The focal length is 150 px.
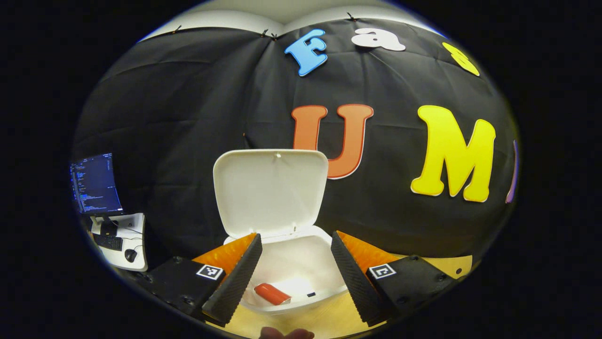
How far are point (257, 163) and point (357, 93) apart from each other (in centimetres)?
40.8

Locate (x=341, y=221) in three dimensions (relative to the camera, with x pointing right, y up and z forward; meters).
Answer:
(0.145, -0.195, 0.502)

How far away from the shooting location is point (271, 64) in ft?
1.820

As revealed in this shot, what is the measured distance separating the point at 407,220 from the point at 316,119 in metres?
0.481

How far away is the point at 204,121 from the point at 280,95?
0.371 meters

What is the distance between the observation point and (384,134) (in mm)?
376

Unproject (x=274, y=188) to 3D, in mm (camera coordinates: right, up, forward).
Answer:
(-42, -28, 232)

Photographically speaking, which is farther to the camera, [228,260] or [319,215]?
[319,215]

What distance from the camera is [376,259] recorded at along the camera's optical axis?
79mm

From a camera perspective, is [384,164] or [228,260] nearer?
[228,260]

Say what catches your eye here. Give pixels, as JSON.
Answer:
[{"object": "bin", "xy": [301, 263]}, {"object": "pop can", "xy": [272, 294]}]

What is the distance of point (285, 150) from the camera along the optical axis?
21.7 centimetres

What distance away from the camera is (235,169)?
188mm

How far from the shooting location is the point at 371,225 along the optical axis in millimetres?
438

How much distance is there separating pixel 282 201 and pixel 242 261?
0.168m

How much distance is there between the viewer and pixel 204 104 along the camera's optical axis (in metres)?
0.527

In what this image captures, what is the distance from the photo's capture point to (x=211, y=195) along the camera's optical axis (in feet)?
2.092

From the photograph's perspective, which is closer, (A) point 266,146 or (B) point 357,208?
(B) point 357,208
